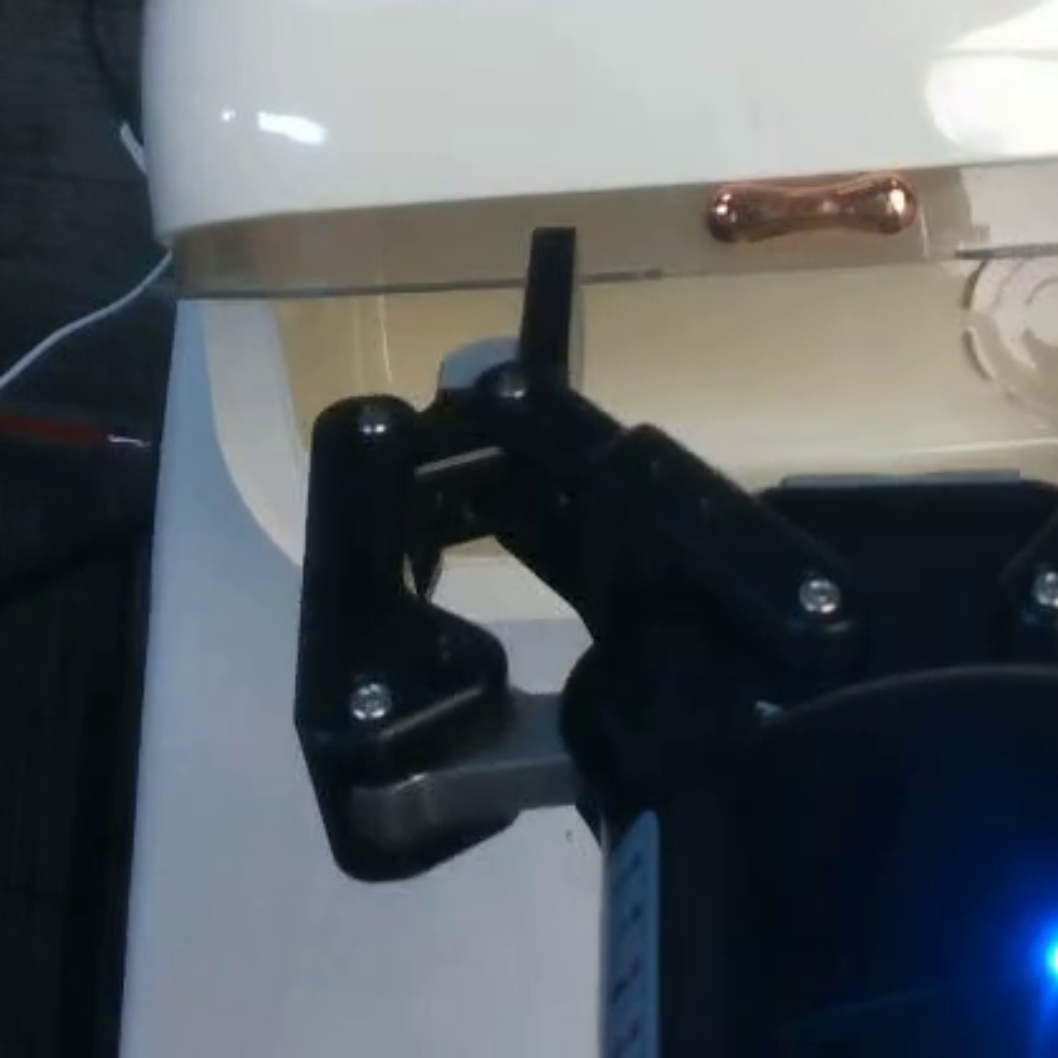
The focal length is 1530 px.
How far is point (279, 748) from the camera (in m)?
0.628
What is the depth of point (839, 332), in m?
0.565
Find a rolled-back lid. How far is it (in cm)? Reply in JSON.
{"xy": [771, 26], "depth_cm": 31.6}
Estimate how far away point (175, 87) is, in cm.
33.5
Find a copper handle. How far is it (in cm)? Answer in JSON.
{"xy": [809, 210], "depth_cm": 31.8}
